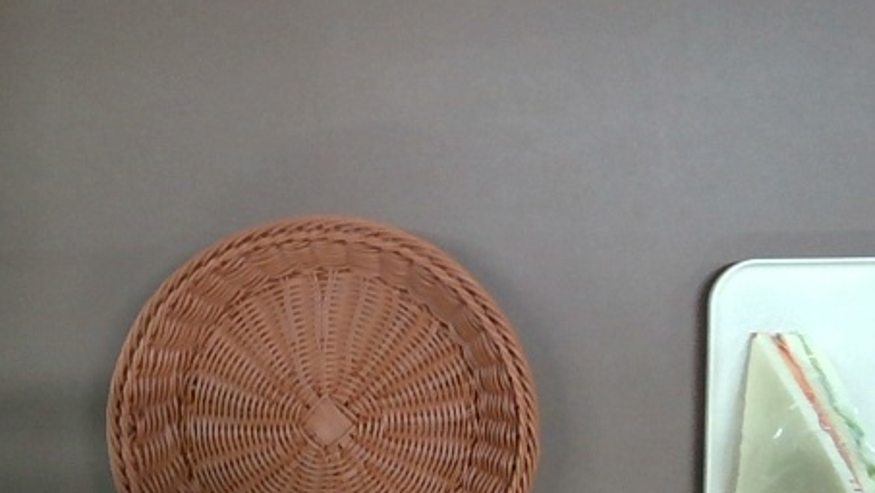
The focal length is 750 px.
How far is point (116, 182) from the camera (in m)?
0.551
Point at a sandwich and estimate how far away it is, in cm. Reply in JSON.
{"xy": [806, 472], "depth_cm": 53.3}
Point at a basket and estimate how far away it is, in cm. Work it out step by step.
Location: (327, 420)
Edge pixels: (109, 428), (536, 428)
Span in the image = 536 - 109 = 427 px
Real span ≈ 29.1 cm
Depth = focal length * real span / span in the image = 750 * 29.1 / 427 = 51.1 cm
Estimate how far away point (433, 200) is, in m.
0.552
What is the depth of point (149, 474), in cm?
52.6
